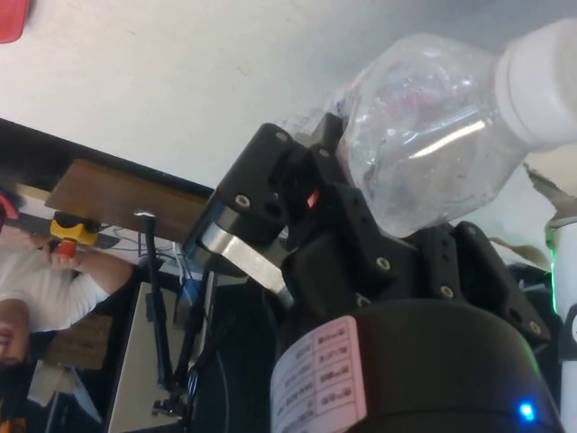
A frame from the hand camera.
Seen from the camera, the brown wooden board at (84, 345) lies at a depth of 3311 millimeters.
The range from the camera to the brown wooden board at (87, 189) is 992 millimeters.
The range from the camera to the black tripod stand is 1079 millimeters.
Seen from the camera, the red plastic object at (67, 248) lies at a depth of 1306 millimeters.
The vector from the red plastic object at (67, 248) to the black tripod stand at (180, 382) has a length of 463 millimeters.
